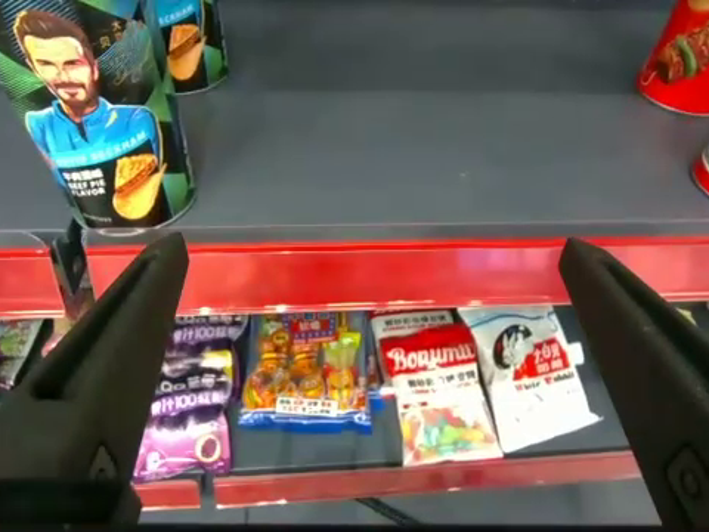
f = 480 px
Say the depth of the green cans at (99,104). Use a full sentence.
The depth of the green cans at (99,104) is 19.4 cm.

distance the green cans at (99,104) and the point at (235,418)
Use a full sentence.
The distance of the green cans at (99,104) from the point at (235,418) is about 47.3 cm.

From the camera's viewpoint, is the point at (624,497) closer in than the point at (34,67)?
no

Estimate depth: the point at (302,256). Use a full sentence.
The photo places the point at (302,256) at a depth of 25.0 cm.

What is the distance between the camera and the point at (9,121)? Use a full sentence.
The z-distance from the camera to the point at (9,121) is 30.0 cm.

Which is closest to the camera between the point at (365,130) and the point at (235,418)? Use a full sentence.
Looking at the point at (365,130) and the point at (235,418), what sits nearer the lens is the point at (365,130).

How far from the camera would you say the point at (632,414) is? Use a full sentence.
The distance between the camera and the point at (632,414) comes out to 9.7 cm.

